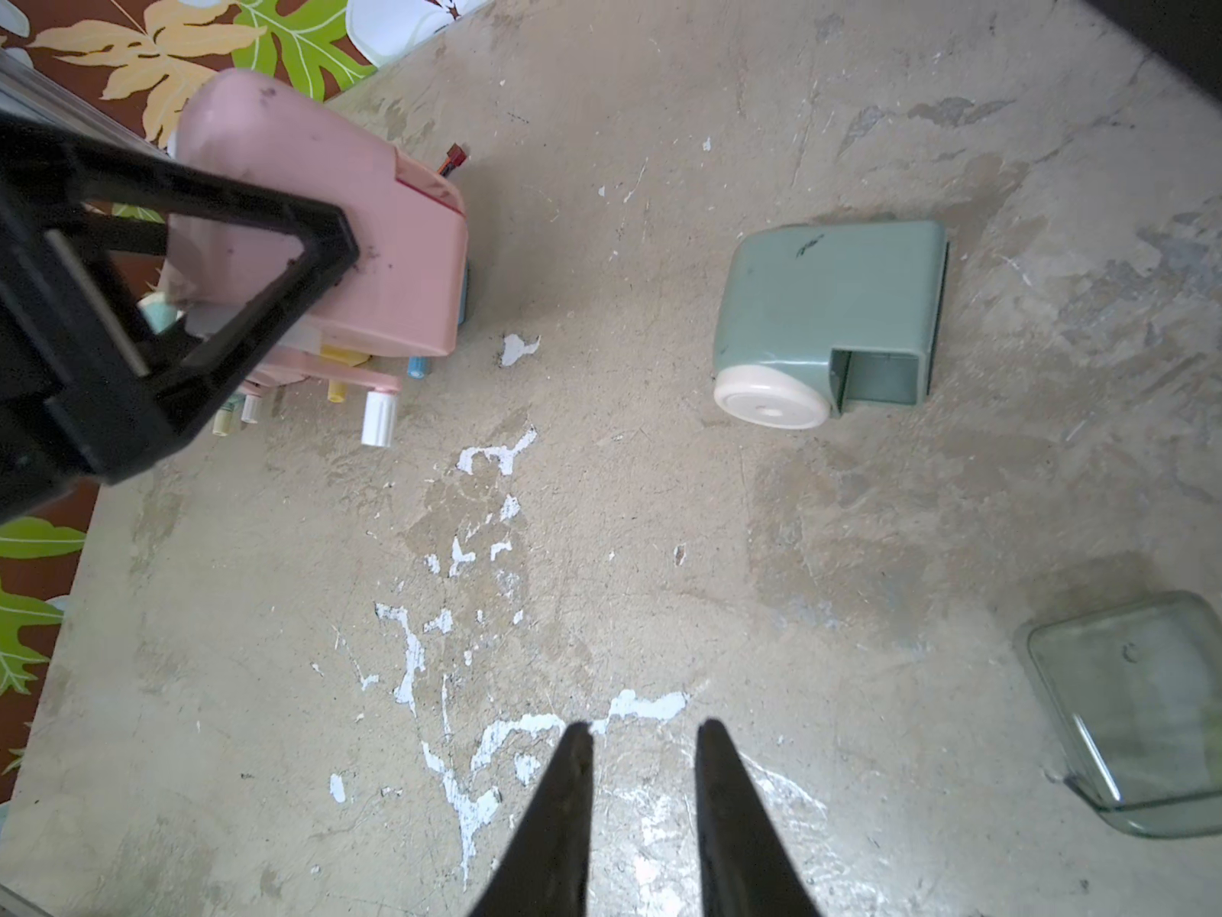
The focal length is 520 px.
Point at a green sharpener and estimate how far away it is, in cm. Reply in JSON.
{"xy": [832, 294], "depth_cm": 18.9}
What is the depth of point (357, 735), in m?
0.316
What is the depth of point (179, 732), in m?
0.394
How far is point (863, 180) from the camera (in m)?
0.257
